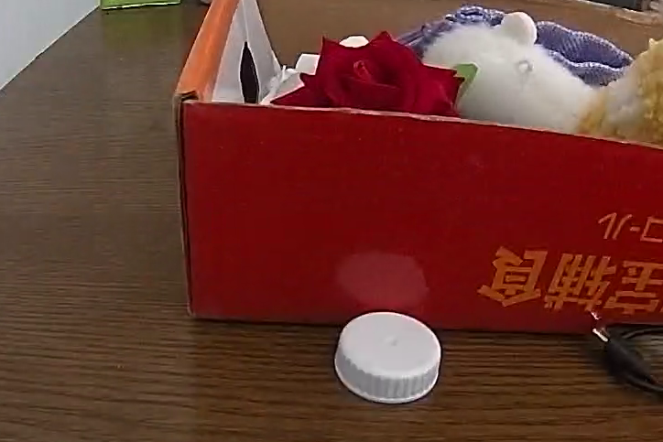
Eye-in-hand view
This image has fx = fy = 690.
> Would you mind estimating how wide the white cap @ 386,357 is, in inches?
I'd put it at 1.2 in.
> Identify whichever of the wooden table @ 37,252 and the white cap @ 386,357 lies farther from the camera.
I'd go with the wooden table.
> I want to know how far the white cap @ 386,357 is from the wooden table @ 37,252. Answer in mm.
The distance is about 137 mm.
